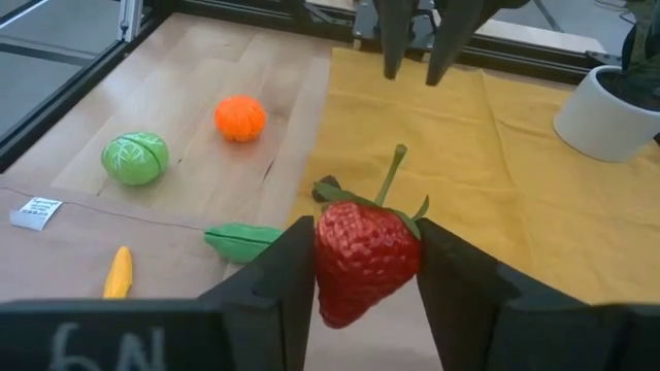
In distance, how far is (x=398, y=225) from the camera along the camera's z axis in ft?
0.317

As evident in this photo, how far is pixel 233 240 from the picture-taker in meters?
0.253

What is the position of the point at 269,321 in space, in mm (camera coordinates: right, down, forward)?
(-10, 25, 60)

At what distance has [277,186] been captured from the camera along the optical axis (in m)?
0.326

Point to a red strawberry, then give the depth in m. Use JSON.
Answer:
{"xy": [366, 254], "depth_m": 0.092}

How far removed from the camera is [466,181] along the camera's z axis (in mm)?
358

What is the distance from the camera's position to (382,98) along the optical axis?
43.8 centimetres

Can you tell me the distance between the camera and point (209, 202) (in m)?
0.305

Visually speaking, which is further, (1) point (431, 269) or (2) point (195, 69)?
(2) point (195, 69)

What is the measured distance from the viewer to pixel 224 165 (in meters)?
0.335

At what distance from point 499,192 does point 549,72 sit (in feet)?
0.975

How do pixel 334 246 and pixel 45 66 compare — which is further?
pixel 45 66

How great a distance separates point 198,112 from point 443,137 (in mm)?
288

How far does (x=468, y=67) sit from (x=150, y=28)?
482 millimetres

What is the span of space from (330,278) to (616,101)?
43.7cm

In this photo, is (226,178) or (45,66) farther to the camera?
(45,66)

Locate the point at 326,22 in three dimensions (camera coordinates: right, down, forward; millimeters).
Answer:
(-2, -249, 515)

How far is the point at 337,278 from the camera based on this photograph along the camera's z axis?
0.093m
